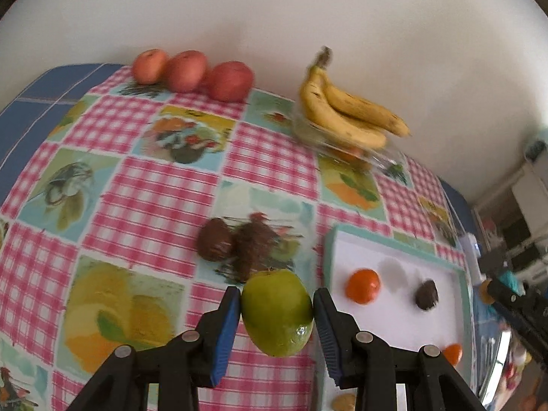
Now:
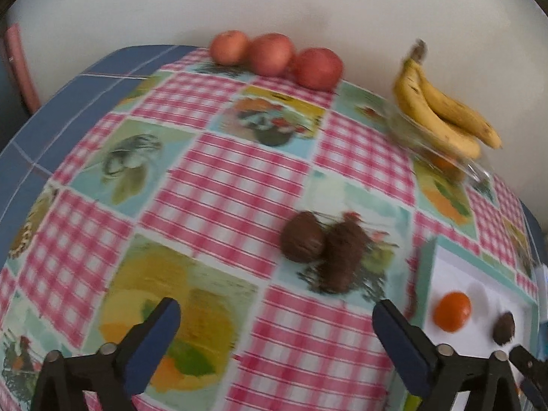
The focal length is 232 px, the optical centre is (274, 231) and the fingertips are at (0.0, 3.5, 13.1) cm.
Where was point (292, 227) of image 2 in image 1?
[205, 233]
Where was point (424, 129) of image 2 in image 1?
[325, 130]
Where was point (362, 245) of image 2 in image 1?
[266, 241]
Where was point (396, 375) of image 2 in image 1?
[318, 345]
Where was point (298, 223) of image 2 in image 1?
[209, 229]
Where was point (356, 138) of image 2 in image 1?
[262, 145]
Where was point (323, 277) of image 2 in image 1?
[237, 271]
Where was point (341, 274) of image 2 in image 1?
[250, 266]
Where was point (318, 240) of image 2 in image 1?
[226, 241]
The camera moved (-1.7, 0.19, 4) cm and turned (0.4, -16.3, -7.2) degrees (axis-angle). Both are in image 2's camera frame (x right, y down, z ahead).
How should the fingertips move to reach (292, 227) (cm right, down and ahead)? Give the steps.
Same point in image 1: (205, 233)
Lens distortion: too large to triangulate
Depth ≈ 16.9 cm
Right of the camera = (x - centre x) × depth / focal length = (292 - 274) × 16.9 / 232 = 1.3 cm
Down from the camera = (y - centre y) × depth / focal length = (227 - 231) × 16.9 / 232 = -0.3 cm
From the fingertips = (right, down, depth) - fingertips = (1.3, -0.3, 16.9) - (0.0, 3.5, 13.1) = (1.3, -3.8, 3.8) cm
If I closed now, would that point be between the fingertips? no
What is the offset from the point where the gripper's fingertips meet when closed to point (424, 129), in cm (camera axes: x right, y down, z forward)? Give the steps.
Same point in image 1: (325, 130)
Lens distortion: too large to triangulate
Depth ≈ 21.4 cm
Right of the camera ≈ 18.0 cm
Down from the camera ≈ -12.2 cm
From the fingertips = (right, down, depth) - fingertips = (18.0, -12.2, 21.4) - (0.0, 3.5, 13.1) = (18.0, -15.7, 8.3) cm
If I closed now, would that point be between the fingertips? no
